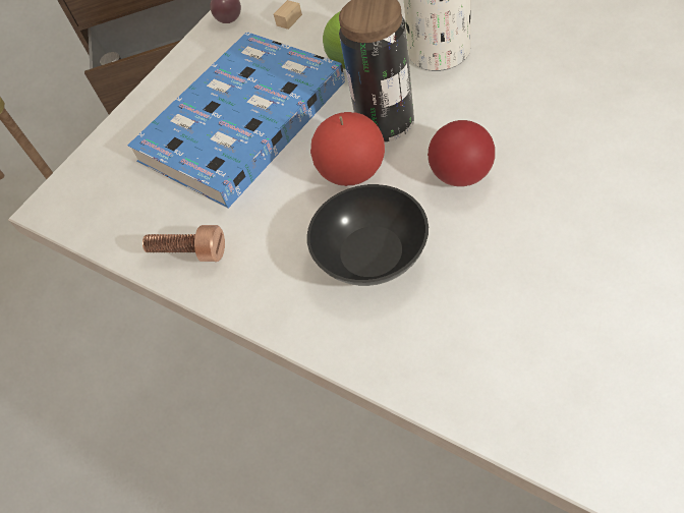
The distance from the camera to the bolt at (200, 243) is 0.67 metres.
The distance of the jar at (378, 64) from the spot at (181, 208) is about 0.27 metres.
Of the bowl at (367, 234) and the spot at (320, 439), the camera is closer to the bowl at (367, 234).
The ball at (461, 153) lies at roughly 0.65 metres from the camera.
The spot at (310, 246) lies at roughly 0.64 metres from the camera.
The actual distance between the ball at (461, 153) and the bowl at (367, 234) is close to 0.12 metres.
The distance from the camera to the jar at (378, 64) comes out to 0.66 metres.
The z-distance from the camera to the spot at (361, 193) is 0.68 metres.
